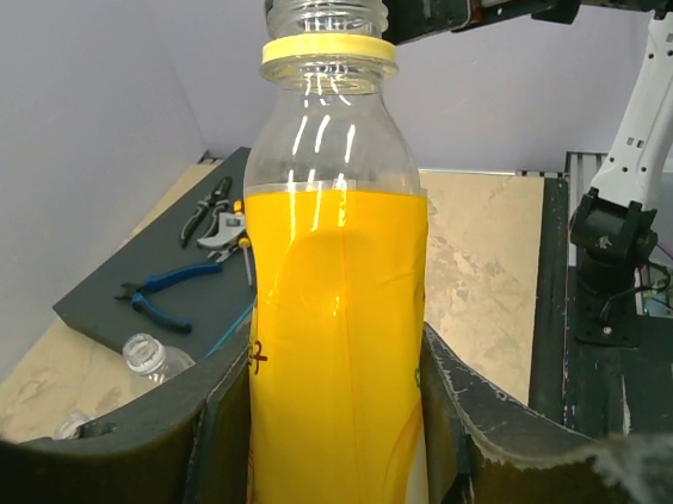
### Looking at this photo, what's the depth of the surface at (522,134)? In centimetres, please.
I'd say 86.4 centimetres.

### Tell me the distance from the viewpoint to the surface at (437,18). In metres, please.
The depth is 0.226 metres.

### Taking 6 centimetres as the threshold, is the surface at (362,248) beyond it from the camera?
yes

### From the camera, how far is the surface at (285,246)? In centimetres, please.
Roughly 10.3 centimetres.

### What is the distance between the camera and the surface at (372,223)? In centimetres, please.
Close to 10.3 centimetres.

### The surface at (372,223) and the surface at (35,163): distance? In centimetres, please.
About 80.7 centimetres, straight-line.

